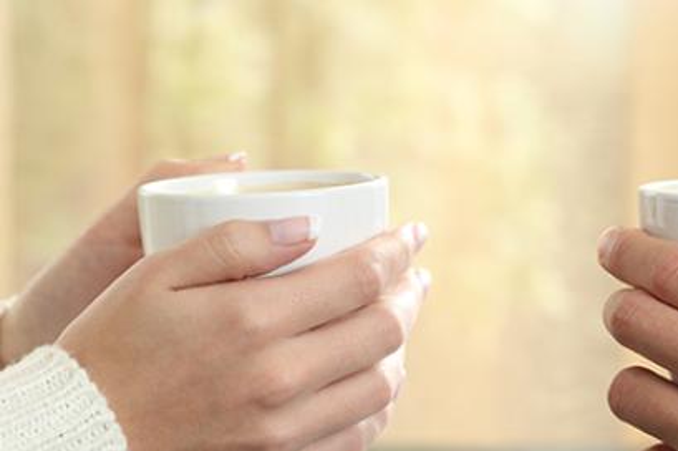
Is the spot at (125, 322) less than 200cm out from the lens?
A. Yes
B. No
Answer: A
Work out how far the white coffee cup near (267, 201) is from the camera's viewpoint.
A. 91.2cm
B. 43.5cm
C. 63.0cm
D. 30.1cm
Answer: A
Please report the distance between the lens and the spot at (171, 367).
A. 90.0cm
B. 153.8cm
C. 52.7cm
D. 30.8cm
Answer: A
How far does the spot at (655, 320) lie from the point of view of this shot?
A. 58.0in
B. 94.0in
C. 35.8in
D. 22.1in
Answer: C
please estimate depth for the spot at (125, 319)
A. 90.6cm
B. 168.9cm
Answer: A
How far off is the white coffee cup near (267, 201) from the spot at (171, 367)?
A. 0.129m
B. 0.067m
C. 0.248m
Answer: B
